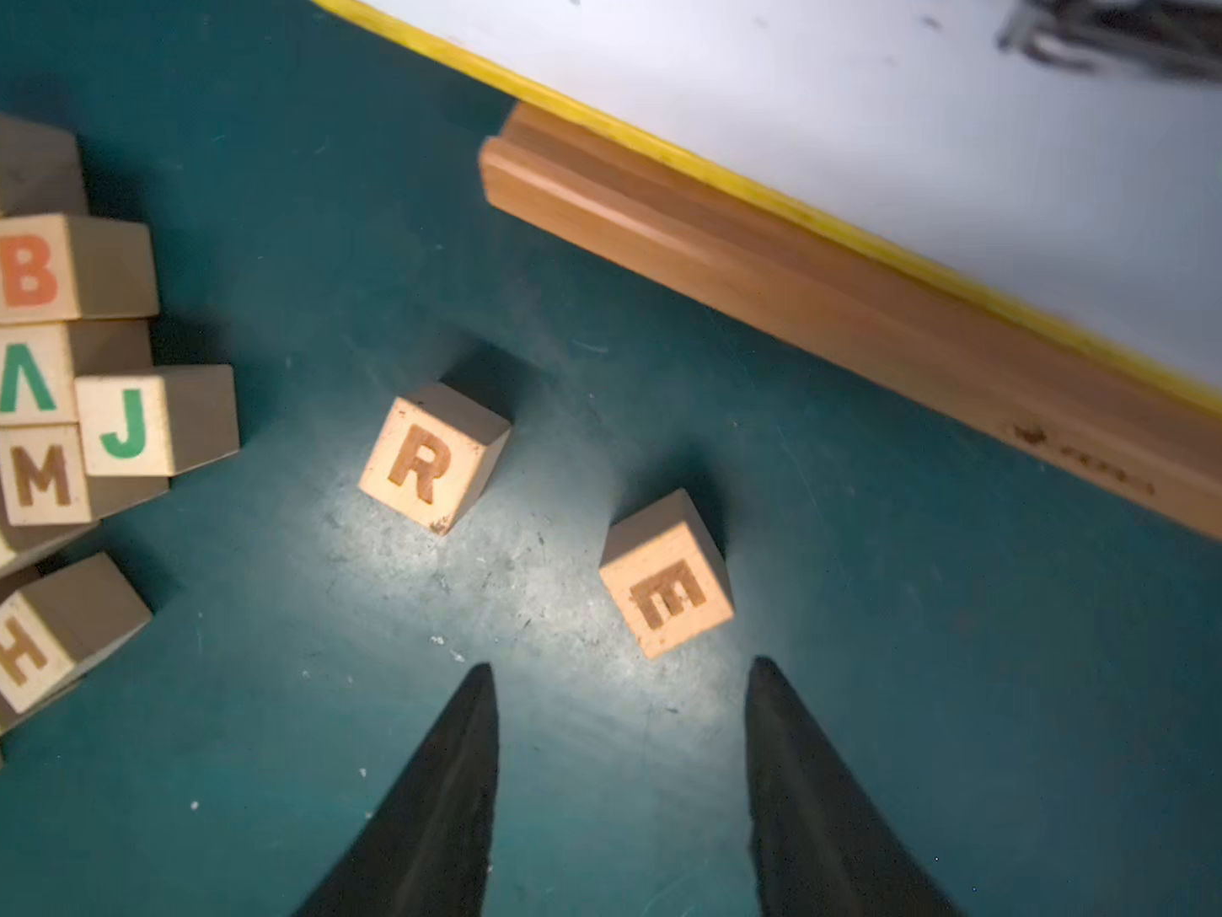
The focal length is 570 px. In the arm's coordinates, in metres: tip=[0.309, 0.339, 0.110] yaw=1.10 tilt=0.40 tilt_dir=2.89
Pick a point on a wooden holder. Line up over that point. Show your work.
Wooden holder: at (893, 326)
Going straight down, the gripper lands at: (645, 562)
Offset right in the picture ≈ 0.055 m
Offset up in the picture ≈ 0.063 m
Picture right, in the arm's axes = (cos(yaw), sin(yaw)) = (cos(1.10), sin(1.10)) = (0.454, 0.891)
Picture up, in the arm's axes = (-sin(yaw), cos(yaw)) = (-0.891, 0.454)
Move = offset right · picture right + offset up · picture up = 0.055 · (0.454, 0.891) + 0.063 · (-0.891, 0.454) = (-0.031, 0.078) m
Target = tip + move = (0.309, 0.339) + (-0.031, 0.078) = (0.278, 0.417) m
Length of the move = √((-0.031)² + 0.078²) = 0.084 m
Lined up already (within 0.02 m)? 0.084 ≥ 0.02, so no
